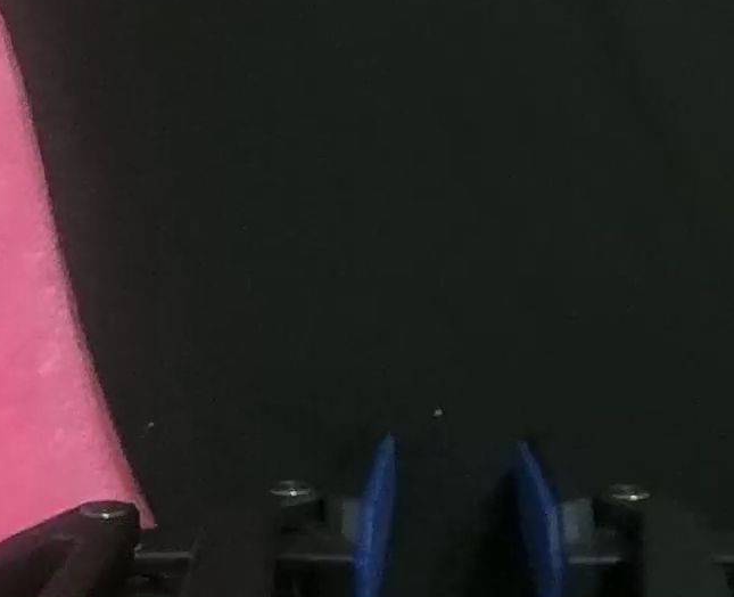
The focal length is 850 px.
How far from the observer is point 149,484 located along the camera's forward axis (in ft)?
0.512

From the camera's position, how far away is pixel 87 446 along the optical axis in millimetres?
159

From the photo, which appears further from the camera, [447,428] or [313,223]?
[313,223]

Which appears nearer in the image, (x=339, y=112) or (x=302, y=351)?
(x=302, y=351)

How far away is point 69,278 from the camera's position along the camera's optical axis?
178 millimetres

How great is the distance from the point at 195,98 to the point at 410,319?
0.275 ft

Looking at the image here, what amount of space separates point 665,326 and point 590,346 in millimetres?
24

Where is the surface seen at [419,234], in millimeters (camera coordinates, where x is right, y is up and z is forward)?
(13, 16, 208)

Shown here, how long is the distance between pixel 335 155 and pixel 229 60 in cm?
4.4

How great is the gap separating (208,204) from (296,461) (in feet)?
0.222

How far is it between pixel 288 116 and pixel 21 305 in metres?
0.089

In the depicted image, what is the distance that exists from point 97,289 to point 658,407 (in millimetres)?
131

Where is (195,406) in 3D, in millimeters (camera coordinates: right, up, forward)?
(-34, -22, 168)

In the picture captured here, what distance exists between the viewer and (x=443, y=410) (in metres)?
0.180

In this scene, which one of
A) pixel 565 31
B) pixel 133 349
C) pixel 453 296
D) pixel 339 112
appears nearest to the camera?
pixel 133 349

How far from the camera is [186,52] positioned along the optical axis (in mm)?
228

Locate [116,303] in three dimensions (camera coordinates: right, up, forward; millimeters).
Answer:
(-53, -1, 177)

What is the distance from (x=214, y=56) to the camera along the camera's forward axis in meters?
0.231

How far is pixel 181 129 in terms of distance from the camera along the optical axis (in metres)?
0.211

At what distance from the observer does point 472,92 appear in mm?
247

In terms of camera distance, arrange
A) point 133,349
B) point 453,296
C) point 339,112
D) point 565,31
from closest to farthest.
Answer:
point 133,349
point 453,296
point 339,112
point 565,31

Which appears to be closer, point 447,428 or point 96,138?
point 447,428

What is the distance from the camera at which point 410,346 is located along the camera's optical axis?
18.8 centimetres
